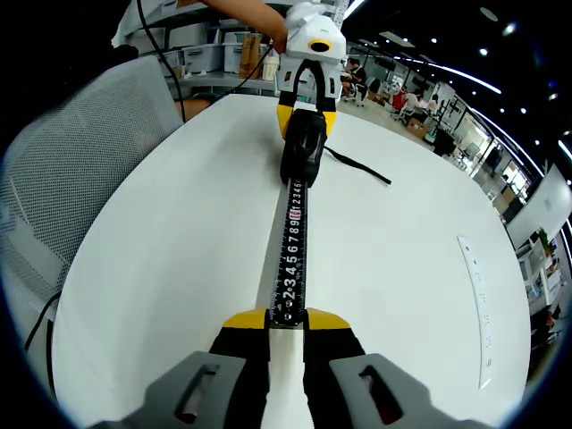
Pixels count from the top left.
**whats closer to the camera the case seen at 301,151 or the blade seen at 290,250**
The blade.

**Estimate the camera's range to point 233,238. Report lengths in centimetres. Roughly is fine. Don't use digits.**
Seventeen centimetres.

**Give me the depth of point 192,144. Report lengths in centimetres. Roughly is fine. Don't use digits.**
Twenty-seven centimetres.

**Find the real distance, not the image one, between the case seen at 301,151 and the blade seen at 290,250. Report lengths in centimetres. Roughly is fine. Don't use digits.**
Eleven centimetres.

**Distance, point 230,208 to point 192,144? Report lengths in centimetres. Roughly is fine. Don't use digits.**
Sixteen centimetres.

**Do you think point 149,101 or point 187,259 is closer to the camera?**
Point 187,259.

